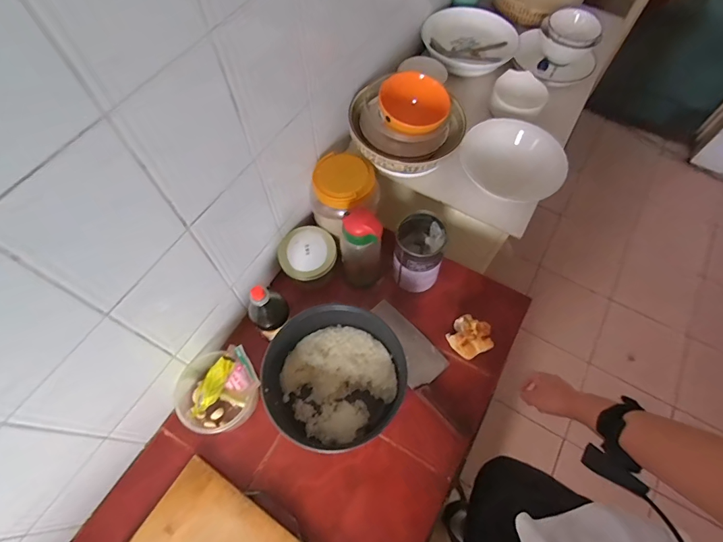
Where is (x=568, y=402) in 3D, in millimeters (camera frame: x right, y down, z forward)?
(294, 187, 559)

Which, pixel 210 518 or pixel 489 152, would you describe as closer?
pixel 210 518

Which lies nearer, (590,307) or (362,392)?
(362,392)

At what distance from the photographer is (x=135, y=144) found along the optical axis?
418 mm

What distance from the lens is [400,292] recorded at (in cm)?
83.9

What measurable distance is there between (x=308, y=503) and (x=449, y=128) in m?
0.728

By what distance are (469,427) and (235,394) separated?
419mm

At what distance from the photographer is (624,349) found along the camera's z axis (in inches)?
54.37

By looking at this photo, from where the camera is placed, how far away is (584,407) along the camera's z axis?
53.8 centimetres

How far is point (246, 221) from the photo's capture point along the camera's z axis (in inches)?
28.03

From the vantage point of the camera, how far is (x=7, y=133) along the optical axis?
426 millimetres

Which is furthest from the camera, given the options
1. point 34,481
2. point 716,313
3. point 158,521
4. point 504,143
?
point 716,313

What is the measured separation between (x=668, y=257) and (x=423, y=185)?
1.257 m

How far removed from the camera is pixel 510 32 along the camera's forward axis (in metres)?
0.898

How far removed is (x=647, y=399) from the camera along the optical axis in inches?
51.58

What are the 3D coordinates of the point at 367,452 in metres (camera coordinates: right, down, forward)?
(0.010, 0.321, 0.697)

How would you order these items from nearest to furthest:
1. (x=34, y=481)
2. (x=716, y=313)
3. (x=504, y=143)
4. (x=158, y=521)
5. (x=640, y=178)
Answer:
(x=34, y=481)
(x=158, y=521)
(x=504, y=143)
(x=716, y=313)
(x=640, y=178)

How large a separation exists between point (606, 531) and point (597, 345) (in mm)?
1137

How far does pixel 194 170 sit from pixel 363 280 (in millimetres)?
413

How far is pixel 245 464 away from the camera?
0.694m

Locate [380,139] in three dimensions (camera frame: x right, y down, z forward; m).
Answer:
(0.036, -0.243, 0.731)

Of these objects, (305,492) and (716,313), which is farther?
(716,313)

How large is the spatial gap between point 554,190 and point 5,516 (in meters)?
0.980
